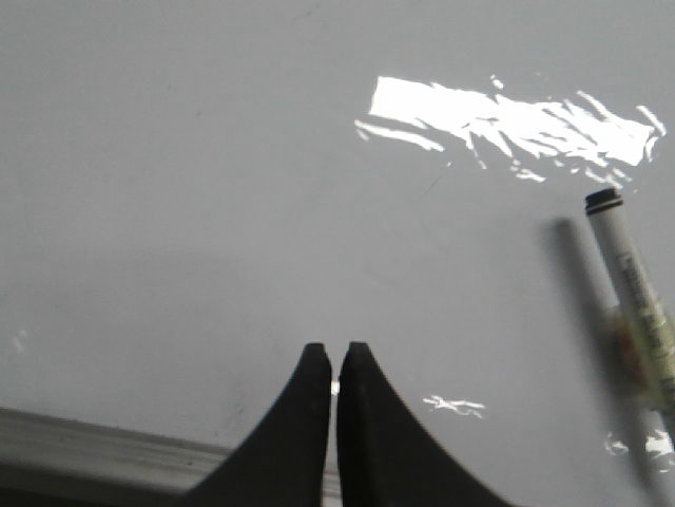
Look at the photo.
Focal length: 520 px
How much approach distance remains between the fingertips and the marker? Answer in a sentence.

The marker is 4 in ahead.

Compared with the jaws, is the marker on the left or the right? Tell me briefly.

Confirmed: right.

